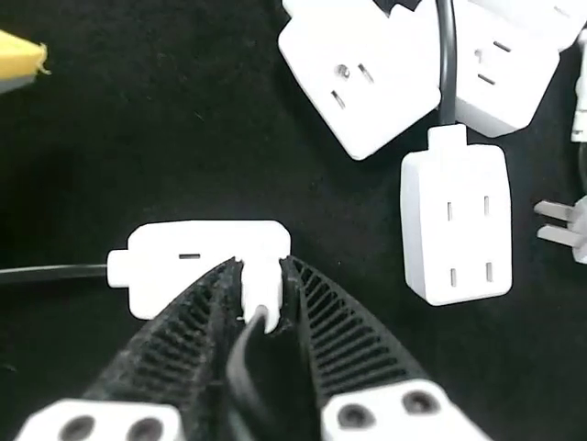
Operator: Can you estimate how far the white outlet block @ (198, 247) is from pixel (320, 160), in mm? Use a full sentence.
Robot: As the crow flies, pixel (320, 160) to the white outlet block @ (198, 247) is 50 mm.
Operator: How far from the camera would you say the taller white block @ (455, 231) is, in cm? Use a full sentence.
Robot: In this image, the depth of the taller white block @ (455, 231) is roughly 12.9 cm.
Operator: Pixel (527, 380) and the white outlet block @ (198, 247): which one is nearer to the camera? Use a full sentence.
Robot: Measured from the camera, the closer of pixel (527, 380) and the white outlet block @ (198, 247) is the white outlet block @ (198, 247).
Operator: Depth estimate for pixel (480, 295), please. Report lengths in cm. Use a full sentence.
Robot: The distance between the lens and pixel (480, 295) is 13.2 cm.
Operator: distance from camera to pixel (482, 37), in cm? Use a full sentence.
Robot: From the viewpoint of this photo, pixel (482, 37) is 12.7 cm away.
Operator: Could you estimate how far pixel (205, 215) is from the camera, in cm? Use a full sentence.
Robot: Relative to the camera, pixel (205, 215) sits at a depth of 13.9 cm.
